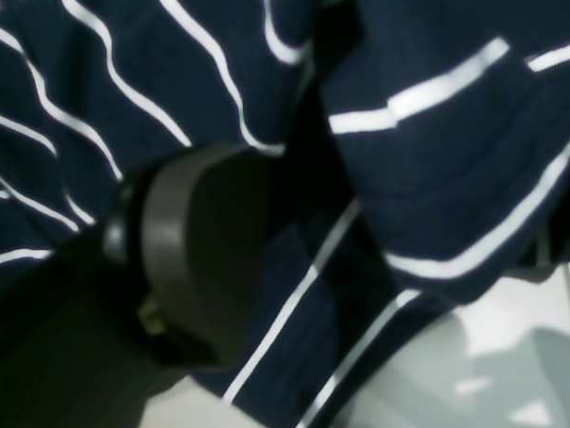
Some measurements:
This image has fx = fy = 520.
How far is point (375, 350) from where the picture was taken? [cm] 15.5 cm
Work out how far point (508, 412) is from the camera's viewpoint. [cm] 13.7 cm
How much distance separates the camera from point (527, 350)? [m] 0.133 m
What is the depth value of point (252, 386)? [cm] 17.0 cm
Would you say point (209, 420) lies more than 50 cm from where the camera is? nope
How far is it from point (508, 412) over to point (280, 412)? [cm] 7.2 cm
